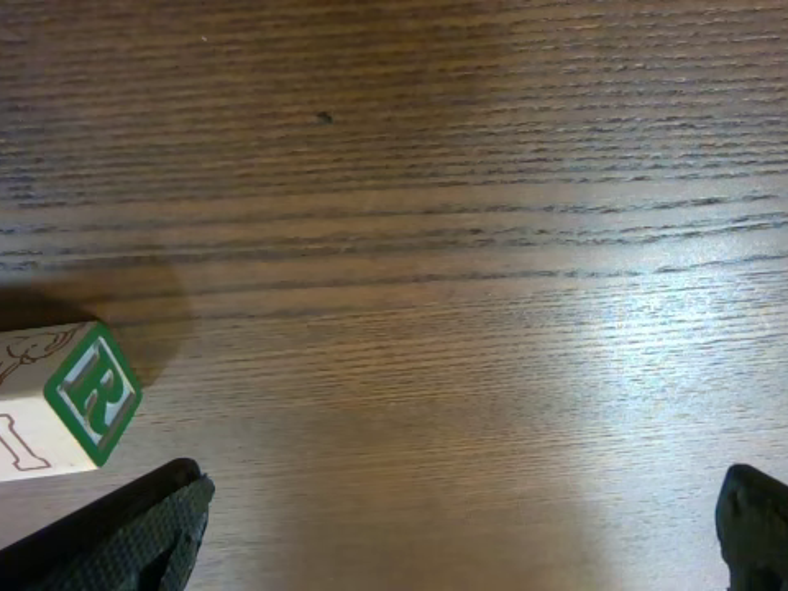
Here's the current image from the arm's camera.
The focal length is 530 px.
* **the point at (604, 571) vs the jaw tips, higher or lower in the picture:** lower
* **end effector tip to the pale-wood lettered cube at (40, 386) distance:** 10.5 centimetres
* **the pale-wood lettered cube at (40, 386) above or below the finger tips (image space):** above
